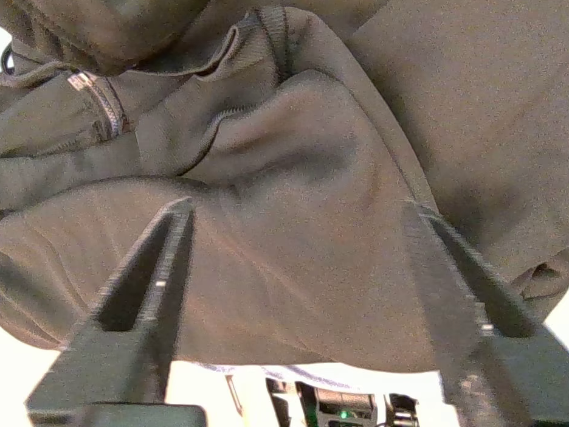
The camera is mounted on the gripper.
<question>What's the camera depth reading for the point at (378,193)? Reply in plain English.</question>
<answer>Relative to the camera, the point at (378,193) sits at a depth of 8.8 inches.</answer>
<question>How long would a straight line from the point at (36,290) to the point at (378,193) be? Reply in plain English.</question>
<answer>Straight-line distance, the point at (36,290) to the point at (378,193): 13.5 inches.</answer>
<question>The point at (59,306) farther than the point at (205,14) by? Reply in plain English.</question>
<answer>Along the depth axis, the point at (59,306) lies beyond the point at (205,14) by 2.9 inches.</answer>
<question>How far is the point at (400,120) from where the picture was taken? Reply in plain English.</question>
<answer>The estimated depth of the point at (400,120) from the camera is 9.6 inches.</answer>
